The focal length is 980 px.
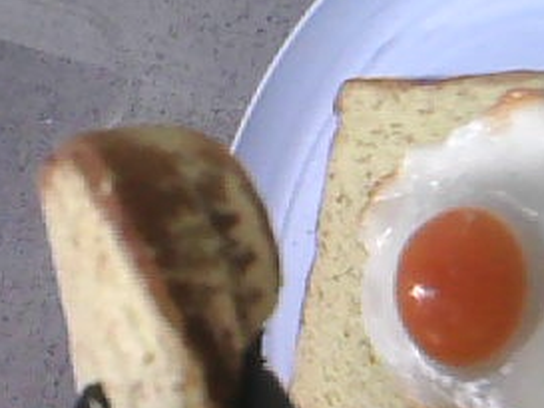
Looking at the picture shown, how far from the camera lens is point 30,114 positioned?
61.0 cm

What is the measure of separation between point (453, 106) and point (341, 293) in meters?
0.064

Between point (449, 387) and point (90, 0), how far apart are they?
0.390 m

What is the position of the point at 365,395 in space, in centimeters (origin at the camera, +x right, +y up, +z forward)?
(2.5, -5.3, 27.6)

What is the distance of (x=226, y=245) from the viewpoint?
0.103 m

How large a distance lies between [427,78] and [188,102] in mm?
177

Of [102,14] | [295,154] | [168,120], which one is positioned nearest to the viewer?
[295,154]

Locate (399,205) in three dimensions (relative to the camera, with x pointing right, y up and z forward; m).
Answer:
(0.034, 0.000, 0.270)

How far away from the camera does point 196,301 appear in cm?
9.7

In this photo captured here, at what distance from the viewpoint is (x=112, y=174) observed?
0.100 m

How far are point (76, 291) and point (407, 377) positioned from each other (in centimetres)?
16.5

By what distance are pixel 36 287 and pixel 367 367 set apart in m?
0.314

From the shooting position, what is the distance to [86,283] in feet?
0.337

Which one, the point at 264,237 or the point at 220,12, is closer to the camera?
the point at 264,237

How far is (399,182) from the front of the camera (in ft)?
0.899

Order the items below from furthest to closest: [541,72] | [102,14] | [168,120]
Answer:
[102,14]
[168,120]
[541,72]

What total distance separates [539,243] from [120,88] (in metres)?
0.319

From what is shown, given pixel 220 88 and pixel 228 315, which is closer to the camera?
pixel 228 315

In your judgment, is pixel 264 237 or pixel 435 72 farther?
pixel 435 72

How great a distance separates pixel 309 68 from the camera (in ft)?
1.077

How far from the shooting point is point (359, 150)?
300mm

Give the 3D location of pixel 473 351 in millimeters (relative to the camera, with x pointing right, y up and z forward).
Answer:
(46, -34, 235)

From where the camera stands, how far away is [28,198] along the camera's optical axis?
584 mm
